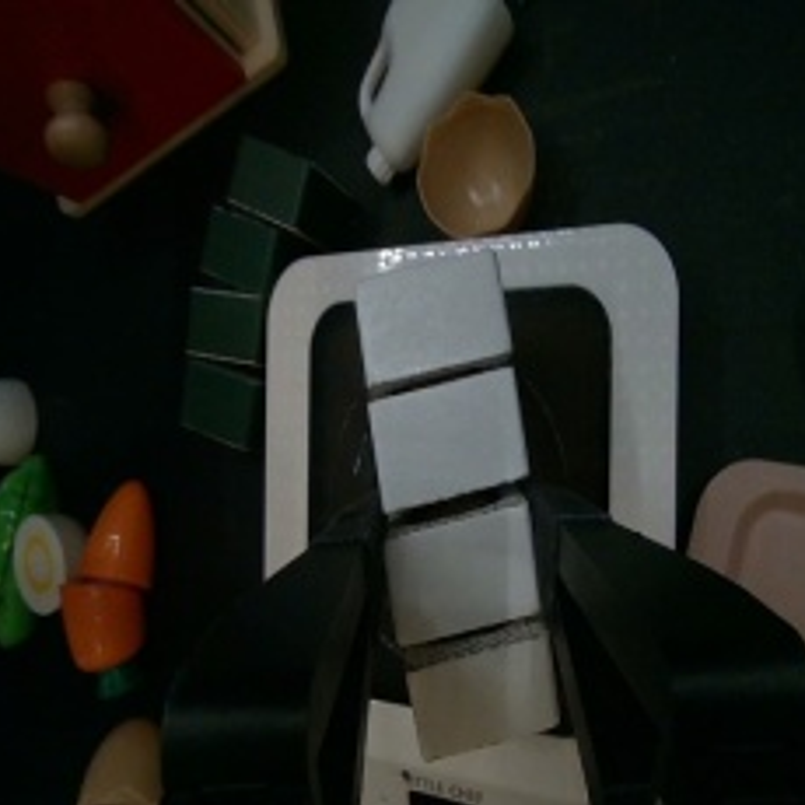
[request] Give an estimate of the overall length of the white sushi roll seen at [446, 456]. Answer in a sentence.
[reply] At its longest, the white sushi roll seen at [446, 456] measures roughly 3.4 centimeters.
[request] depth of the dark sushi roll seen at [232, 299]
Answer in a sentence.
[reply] The scene depth at the dark sushi roll seen at [232, 299] is 24.5 centimeters.
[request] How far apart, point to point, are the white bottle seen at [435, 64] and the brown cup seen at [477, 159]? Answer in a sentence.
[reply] The estimated distance from the brown cup seen at [477, 159] to the white bottle seen at [435, 64] is 3.1 centimeters.
